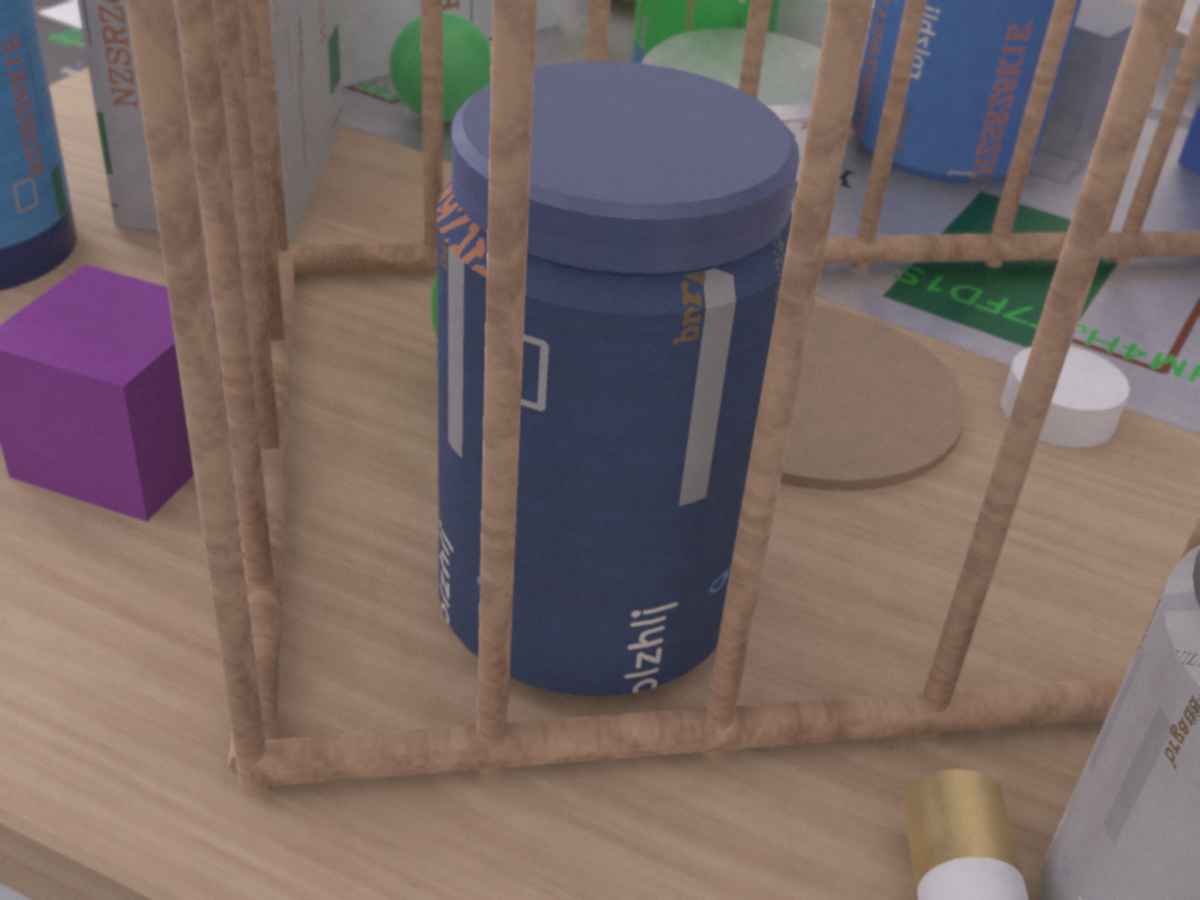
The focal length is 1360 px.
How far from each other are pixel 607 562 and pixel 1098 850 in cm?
10.9

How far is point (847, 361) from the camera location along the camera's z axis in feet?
1.420

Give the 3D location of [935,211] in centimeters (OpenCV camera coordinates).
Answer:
(13.0, -9.2, 52.8)

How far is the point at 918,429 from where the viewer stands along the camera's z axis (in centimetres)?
40.6

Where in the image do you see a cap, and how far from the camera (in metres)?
[1076, 399], 0.407 metres

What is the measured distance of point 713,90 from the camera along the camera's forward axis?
283 millimetres

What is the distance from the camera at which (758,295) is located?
26.0cm

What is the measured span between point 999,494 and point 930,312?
0.208 metres

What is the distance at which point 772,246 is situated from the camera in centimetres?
26.5

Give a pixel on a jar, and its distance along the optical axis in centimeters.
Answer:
(615,366), 25.6 centimeters

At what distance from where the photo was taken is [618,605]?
11.61 inches

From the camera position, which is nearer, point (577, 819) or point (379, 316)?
point (577, 819)

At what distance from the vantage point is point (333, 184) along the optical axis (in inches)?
20.15

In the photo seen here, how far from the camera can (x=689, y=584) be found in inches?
11.78

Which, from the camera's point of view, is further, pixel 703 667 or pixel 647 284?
pixel 703 667

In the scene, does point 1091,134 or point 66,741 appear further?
point 1091,134

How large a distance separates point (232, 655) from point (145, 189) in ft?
0.828

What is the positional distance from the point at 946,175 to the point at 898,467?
0.196m

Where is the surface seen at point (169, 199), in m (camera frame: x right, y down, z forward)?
(-0.065, -0.038, 0.205)
